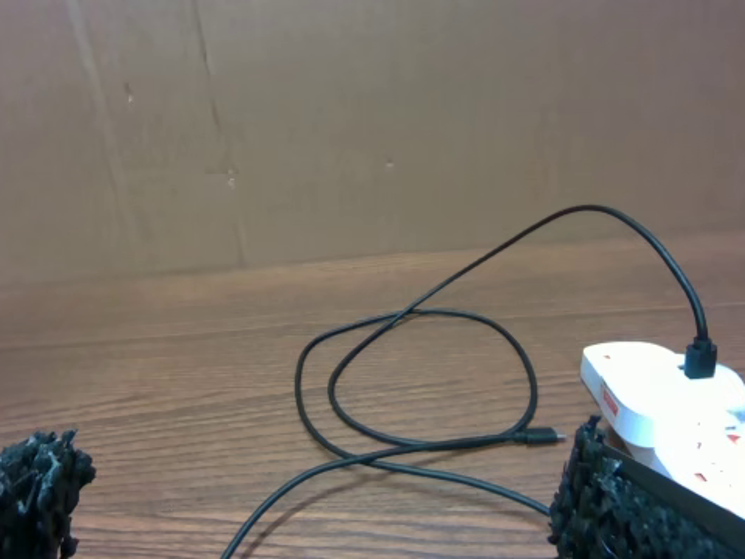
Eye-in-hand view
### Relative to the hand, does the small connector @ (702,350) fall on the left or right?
Right

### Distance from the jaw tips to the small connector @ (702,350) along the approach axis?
6 in

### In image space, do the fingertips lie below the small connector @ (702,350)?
Yes

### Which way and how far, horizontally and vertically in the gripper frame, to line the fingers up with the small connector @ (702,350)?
8 in right; 3 in down

